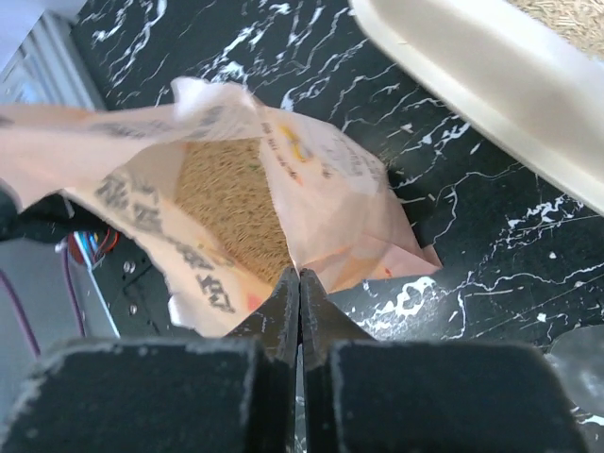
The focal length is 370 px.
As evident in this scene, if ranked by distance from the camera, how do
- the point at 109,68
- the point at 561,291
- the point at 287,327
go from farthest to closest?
the point at 109,68, the point at 561,291, the point at 287,327

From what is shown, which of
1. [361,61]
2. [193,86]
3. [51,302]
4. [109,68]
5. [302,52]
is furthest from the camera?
[51,302]

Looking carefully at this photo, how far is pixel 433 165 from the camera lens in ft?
1.04

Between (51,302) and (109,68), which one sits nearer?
(109,68)

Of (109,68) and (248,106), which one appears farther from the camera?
(109,68)

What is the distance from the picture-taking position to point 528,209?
28.8 cm

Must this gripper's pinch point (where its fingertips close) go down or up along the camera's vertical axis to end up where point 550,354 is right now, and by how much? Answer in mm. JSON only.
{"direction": "down", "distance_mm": 76}

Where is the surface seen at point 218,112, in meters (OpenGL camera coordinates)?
(-0.036, 0.049, -0.153)

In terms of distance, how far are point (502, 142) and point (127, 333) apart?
45.6cm

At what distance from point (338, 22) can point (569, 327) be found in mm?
328

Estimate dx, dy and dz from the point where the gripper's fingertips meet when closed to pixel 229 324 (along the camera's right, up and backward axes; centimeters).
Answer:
(-3.5, -2.5, -2.7)

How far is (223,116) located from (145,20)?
398 millimetres

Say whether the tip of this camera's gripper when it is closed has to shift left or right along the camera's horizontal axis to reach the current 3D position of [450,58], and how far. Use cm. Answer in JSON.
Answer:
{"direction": "right", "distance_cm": 8.8}

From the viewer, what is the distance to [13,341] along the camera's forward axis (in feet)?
1.85

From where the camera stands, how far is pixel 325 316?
0.312ft

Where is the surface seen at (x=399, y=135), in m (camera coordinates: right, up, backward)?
(0.083, 0.084, -0.328)

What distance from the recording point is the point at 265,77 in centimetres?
38.2

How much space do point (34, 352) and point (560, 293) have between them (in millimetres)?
650

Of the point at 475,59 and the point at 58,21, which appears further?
the point at 58,21

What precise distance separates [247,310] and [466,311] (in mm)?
209

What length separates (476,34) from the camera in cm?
17.9

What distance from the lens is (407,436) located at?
3.0 centimetres

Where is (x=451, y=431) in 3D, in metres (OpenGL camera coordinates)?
(0.012, -0.016, -0.030)

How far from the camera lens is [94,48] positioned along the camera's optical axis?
0.49 meters

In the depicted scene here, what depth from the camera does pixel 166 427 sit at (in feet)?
0.10

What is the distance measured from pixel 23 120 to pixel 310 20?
300mm

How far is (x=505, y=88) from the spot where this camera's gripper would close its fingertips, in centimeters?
15.3
